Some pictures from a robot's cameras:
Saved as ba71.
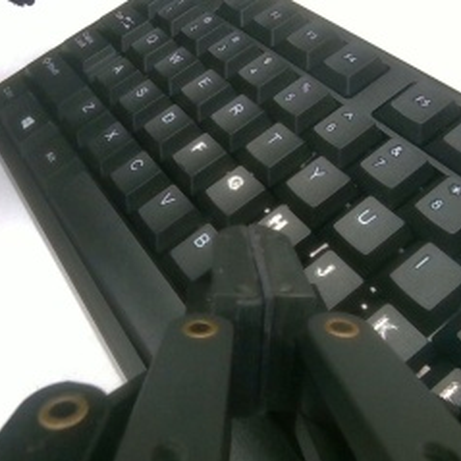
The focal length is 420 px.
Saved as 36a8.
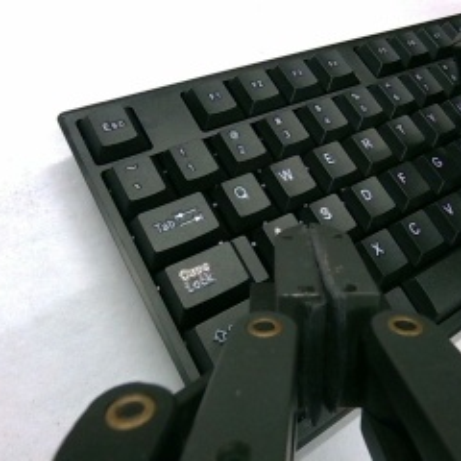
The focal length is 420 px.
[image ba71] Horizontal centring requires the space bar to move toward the right.
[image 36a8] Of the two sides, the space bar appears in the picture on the right.
